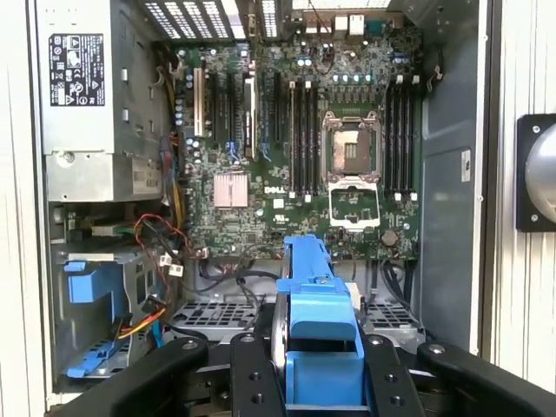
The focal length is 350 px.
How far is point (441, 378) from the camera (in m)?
0.106
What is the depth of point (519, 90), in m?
0.465
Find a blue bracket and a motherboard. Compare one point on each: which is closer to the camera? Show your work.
Blue bracket: pixel (321, 378), depth ≈ 9.9 cm
Motherboard: pixel (300, 128), depth ≈ 44.8 cm
Comparison: 9.9 < 44.8
Closer to the camera: blue bracket
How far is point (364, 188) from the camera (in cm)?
45.0
